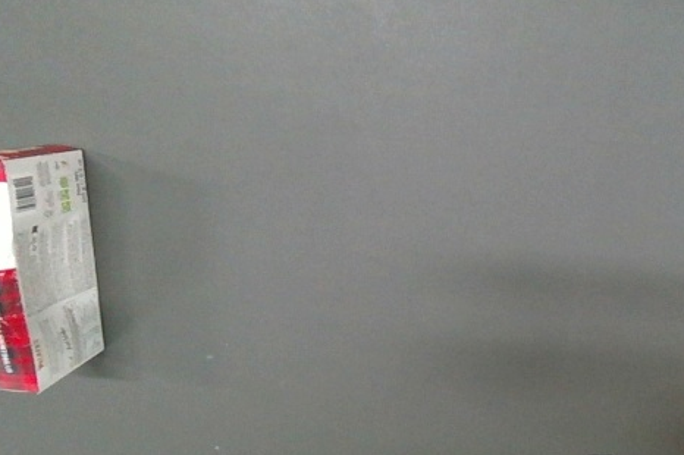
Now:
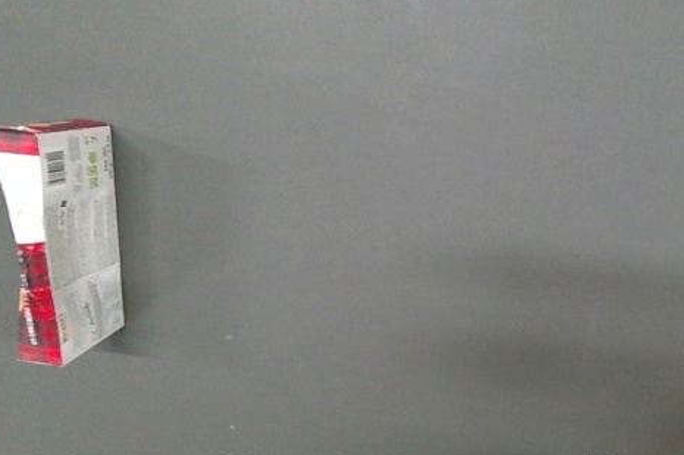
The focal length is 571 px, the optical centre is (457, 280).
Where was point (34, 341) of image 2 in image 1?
[9, 368]
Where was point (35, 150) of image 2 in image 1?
[3, 177]
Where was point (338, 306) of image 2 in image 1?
[318, 320]
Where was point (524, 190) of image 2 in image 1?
[498, 196]
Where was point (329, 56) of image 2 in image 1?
[297, 72]
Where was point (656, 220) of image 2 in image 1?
[632, 221]
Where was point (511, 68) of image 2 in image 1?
[478, 75]
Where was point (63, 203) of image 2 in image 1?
[35, 228]
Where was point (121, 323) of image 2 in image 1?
[100, 347]
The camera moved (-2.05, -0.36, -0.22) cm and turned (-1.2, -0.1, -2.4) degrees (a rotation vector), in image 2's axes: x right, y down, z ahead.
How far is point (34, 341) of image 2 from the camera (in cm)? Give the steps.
In image 1: (9, 368)
Lens distortion: small
With the camera's turn undone = (9, 368) rotated by (1.2, 0.1, 2.4) degrees = (9, 337)
Shift in x = 9 - 34 = -25 px
Pixels from centre = 9 - 457 = -448 px
Depth = (focal length · move right - pixels from centre · move ahead) / shift = (571 · (-2.05) - (-448) · (-0.22)) / (-25) = (-1170.55 - 98.56) / (-25) = -1269.11 / (-25) = 50.8 cm
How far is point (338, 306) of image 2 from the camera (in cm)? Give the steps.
In image 1: (318, 320)
Lens distortion: small
With the camera's turn undone = (318, 320) rotated by (1.2, 0.1, 2.4) degrees = (318, 302)
Shift in x = 318 - 338 = -20 px
Pixels from centre = 318 - 457 = -139 px
Depth = (focal length · move right - pixels from centre · move ahead) / shift = (571 · (-2.05) - (-139) · (-0.22)) / (-20) = (-1170.55 - 30.58) / (-20) = -1201.13 / (-20) = 60.1 cm
